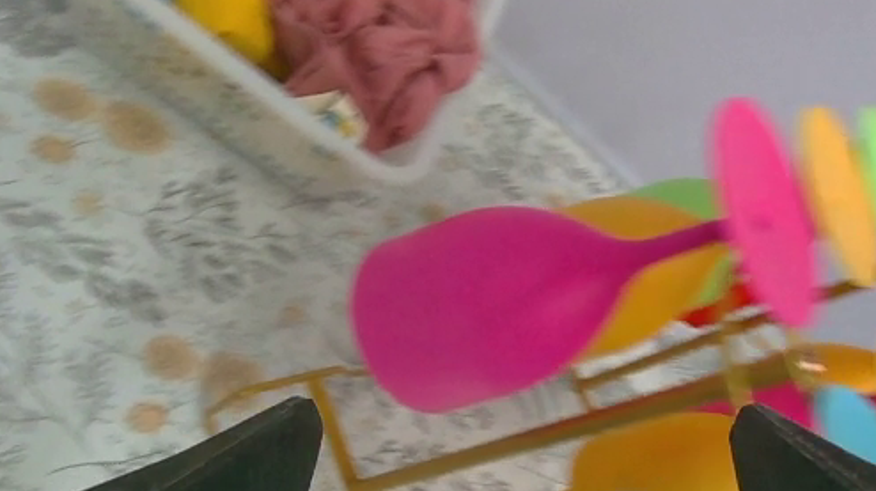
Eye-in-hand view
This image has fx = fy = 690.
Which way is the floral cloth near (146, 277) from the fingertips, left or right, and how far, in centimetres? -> 23.4 cm to the left
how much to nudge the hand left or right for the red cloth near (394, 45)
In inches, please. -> 3.7 in to the left
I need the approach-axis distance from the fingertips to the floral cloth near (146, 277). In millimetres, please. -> 213 mm
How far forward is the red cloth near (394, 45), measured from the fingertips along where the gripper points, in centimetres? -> 38.6 cm
